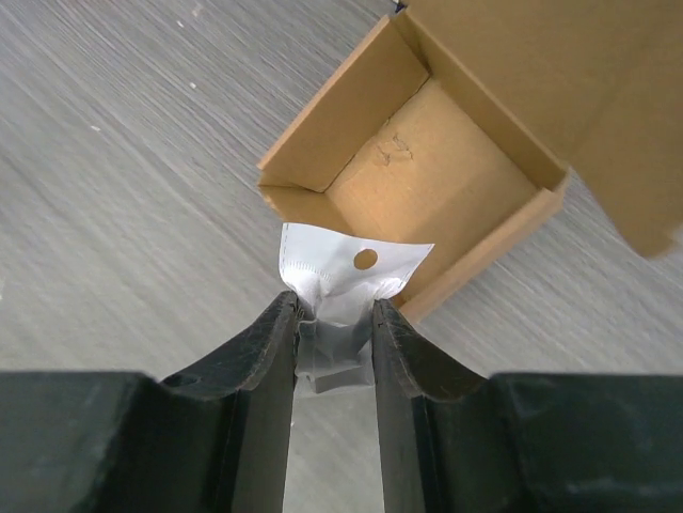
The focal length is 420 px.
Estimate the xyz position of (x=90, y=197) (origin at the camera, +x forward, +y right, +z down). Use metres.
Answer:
(0.274, -0.167, -0.039)

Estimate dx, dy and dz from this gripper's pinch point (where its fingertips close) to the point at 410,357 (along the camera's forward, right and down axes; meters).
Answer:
(-0.059, 0.017, 0.004)

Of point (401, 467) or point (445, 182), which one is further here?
point (445, 182)

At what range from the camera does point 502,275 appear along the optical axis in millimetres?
266

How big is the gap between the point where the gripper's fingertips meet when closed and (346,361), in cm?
2.0

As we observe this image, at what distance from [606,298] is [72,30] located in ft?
1.382

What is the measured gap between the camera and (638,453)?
1.21 inches

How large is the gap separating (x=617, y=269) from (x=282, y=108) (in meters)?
0.250

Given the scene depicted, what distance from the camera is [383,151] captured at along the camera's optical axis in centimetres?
26.1

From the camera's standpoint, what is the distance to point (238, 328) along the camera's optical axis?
254 mm

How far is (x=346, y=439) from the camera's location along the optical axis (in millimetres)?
239

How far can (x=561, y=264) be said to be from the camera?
0.269 meters

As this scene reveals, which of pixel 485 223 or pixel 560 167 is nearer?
pixel 560 167

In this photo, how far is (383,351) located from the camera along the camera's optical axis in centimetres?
10.0

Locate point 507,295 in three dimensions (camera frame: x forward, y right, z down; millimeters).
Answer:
(263, 104, 25)

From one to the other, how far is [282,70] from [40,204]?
0.188 metres

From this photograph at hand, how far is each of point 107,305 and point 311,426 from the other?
145 mm

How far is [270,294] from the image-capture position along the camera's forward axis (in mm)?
260

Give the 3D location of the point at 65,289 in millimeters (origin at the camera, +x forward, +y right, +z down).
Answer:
(258, -173, 21)

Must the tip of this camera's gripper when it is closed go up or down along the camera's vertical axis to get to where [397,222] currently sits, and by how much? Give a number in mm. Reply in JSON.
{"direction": "up", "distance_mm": 39}

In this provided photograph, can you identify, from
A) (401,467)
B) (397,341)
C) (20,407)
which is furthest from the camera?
(397,341)

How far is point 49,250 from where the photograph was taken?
0.264m

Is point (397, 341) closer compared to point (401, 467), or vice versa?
point (401, 467)

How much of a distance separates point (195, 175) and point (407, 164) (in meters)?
0.140

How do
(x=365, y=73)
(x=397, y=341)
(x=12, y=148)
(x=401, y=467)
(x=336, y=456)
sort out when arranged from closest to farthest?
(x=401, y=467) → (x=397, y=341) → (x=365, y=73) → (x=336, y=456) → (x=12, y=148)

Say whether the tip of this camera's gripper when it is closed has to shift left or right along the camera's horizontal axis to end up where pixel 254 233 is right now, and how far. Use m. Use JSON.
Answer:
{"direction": "left", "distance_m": 0.054}
